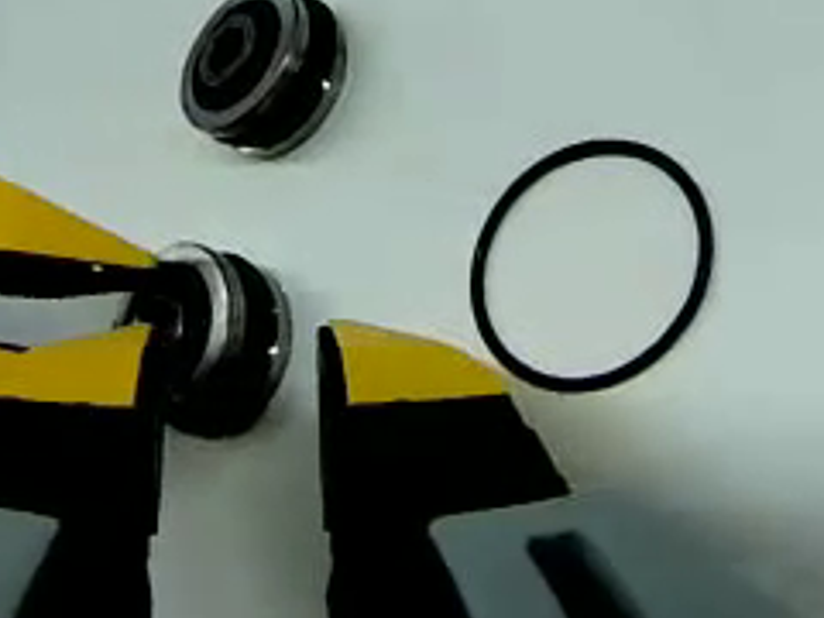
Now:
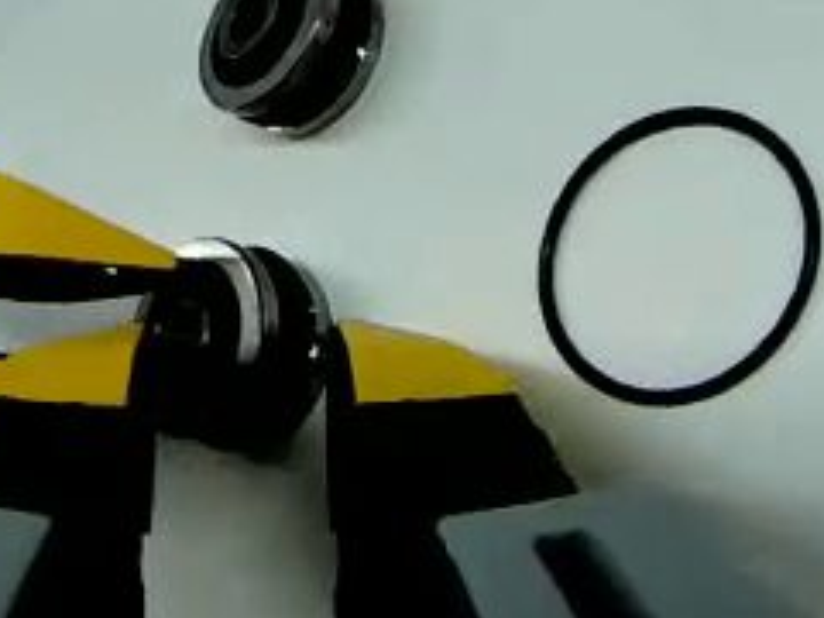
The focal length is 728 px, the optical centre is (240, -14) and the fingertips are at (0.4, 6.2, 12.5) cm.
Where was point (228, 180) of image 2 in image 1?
[203, 193]
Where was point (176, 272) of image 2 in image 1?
[155, 272]
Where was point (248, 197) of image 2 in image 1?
[221, 208]
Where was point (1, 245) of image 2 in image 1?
out of view
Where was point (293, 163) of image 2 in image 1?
[262, 179]
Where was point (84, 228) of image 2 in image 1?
[73, 230]
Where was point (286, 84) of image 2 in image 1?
[258, 109]
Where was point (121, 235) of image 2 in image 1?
[107, 237]
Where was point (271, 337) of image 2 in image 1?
[237, 333]
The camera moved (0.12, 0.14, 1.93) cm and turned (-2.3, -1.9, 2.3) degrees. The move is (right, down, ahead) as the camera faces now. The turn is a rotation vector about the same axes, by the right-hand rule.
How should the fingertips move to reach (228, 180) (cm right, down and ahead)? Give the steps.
In image 1: (203, 193)
Lens distortion: too large to triangulate
Depth ≈ 17.2 cm
Right of the camera = (x - centre x) · depth / focal length = (228 - 240) · 17.2 / 728 = -0.3 cm
Down from the camera = (y - centre y) · depth / focal length = (180 - (-14)) · 17.2 / 728 = 4.6 cm
From the fingertips = (right, down, depth) - fingertips = (-0.3, 4.6, 17.2) - (0.4, 6.2, 12.5) = (-0.7, -1.6, 4.7) cm
Between the fingers? no
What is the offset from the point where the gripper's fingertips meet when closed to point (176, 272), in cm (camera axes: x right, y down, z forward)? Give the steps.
In image 1: (155, 272)
Lens distortion: noticeable, but triangulation still works here
With the camera's turn undone = (155, 272) rotated by (2.3, 1.9, -2.3) degrees = (191, 241)
Parallax in y = 241 - 272 = -31 px
Pixels from centre = 241 - (-14) = 255 px
Depth = (focal length · move down - pixels from centre · move ahead) / parallax = (728 · 0.14 - 255 · 1.93) / (-31) = (101.92 - 492.15) / (-31) = -390.23 / (-31) = 12.6 cm
Right of the camera ≈ -1.2 cm
Down from the camera ≈ 5.3 cm
From the fingertips = (right, down, depth) - fingertips = (-1.2, 5.3, 12.6) - (0.4, 6.2, 12.5) = (-1.6, -0.9, 0.1) cm
Between the fingers? yes
